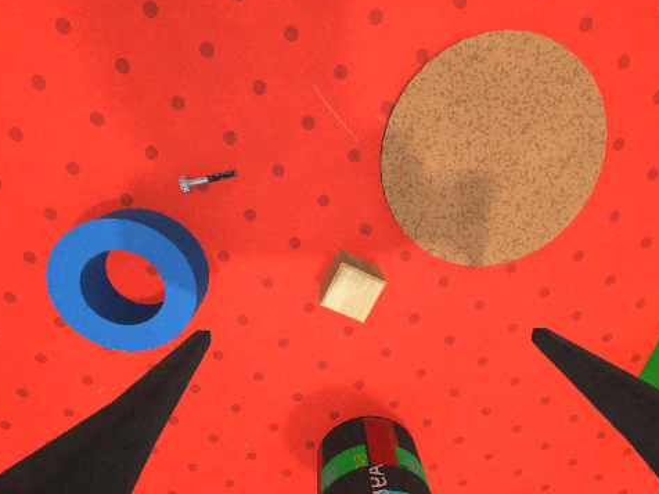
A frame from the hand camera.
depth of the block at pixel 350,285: 14.8 centimetres
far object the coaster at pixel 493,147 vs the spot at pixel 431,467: The spot at pixel 431,467
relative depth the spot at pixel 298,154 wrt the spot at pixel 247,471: -4.9 centimetres
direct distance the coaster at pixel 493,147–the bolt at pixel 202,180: 11.8 centimetres
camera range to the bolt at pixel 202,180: 14.8 centimetres
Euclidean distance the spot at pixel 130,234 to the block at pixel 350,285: 8.6 centimetres
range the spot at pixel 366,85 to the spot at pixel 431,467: 20.1 centimetres
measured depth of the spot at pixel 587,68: 14.7 centimetres
